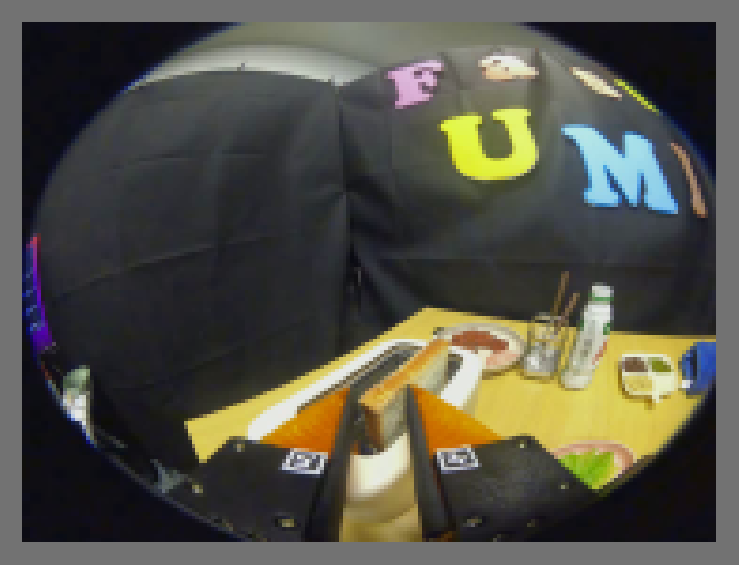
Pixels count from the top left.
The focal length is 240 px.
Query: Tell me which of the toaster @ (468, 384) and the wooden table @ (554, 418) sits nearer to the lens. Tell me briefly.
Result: The toaster, it seems.
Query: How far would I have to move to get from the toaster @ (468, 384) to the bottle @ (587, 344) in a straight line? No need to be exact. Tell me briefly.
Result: Roughly 27 centimetres in a straight line.
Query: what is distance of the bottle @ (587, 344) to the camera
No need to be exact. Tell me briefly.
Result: Approximately 25 centimetres.
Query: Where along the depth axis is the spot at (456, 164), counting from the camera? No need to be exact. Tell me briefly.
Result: Roughly 71 centimetres.
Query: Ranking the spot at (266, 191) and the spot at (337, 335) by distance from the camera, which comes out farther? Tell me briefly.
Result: I'd go with the spot at (337, 335).
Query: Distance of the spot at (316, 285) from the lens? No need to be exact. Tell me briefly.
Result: The depth is 95 centimetres.
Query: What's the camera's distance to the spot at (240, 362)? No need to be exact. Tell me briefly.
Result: It's about 71 centimetres away.
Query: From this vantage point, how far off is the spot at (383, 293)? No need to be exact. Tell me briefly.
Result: About 104 centimetres from the camera.
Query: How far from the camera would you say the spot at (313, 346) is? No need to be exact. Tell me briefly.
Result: That's 94 centimetres.
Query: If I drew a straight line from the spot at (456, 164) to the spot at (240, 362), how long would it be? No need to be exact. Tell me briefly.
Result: approx 108 centimetres
